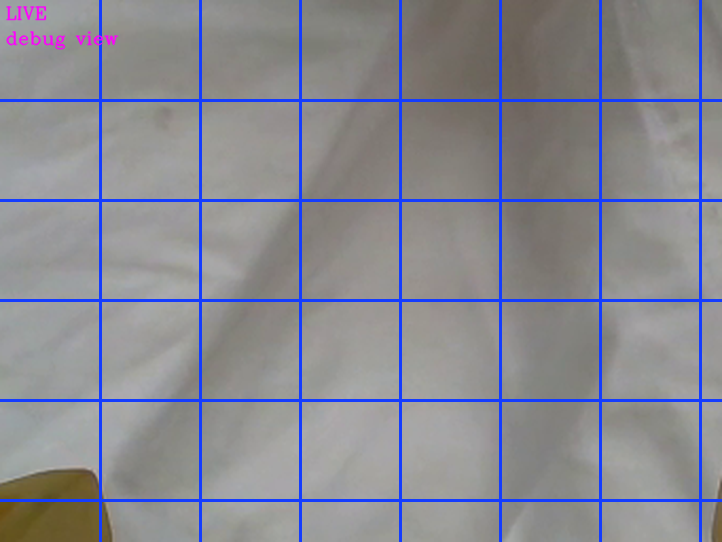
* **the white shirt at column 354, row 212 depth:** 203 mm.
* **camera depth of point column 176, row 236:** 208 mm.
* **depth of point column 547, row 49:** 197 mm.
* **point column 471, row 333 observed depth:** 201 mm.
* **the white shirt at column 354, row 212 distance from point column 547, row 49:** 62 mm.
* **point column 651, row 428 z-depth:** 198 mm.
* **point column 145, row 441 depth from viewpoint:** 210 mm.
